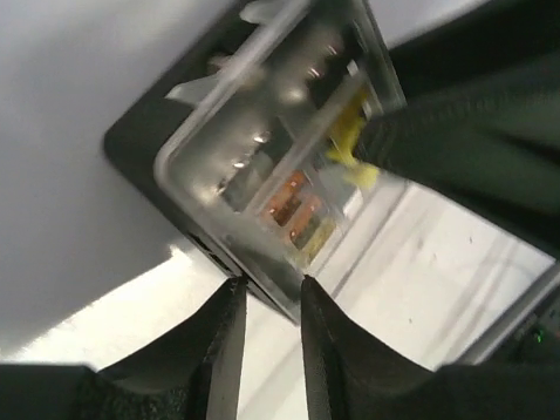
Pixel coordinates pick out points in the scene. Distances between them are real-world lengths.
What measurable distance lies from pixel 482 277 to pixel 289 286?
0.842 ft

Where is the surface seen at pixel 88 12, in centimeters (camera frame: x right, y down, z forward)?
(-5.1, -5.3, 12.3)

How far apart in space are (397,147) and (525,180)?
0.04m

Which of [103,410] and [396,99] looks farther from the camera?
[396,99]

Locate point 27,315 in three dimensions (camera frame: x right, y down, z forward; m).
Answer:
(-0.074, 0.031, 0.131)

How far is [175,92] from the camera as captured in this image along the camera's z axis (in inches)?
5.01

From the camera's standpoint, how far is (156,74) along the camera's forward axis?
140 mm

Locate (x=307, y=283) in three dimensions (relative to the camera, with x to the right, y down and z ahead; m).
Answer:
(0.008, 0.022, 0.138)

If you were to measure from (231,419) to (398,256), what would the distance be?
0.17m

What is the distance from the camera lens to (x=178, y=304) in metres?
0.17

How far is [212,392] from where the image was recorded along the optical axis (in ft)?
0.24

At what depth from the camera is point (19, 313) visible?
130 mm

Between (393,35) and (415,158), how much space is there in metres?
0.10

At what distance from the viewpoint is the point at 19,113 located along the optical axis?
11.8cm

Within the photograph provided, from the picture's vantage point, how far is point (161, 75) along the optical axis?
0.463 ft

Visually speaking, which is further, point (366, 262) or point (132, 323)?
point (366, 262)

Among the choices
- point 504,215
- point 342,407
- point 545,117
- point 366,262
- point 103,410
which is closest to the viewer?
point 103,410

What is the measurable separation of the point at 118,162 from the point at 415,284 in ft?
0.69

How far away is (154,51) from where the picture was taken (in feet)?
0.45

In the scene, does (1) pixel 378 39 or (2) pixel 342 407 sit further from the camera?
(1) pixel 378 39

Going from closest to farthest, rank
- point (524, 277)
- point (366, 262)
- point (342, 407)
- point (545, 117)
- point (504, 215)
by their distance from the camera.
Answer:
point (342, 407) → point (545, 117) → point (504, 215) → point (366, 262) → point (524, 277)

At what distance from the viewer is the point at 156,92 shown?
0.14 meters

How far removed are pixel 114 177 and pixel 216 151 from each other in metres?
0.04
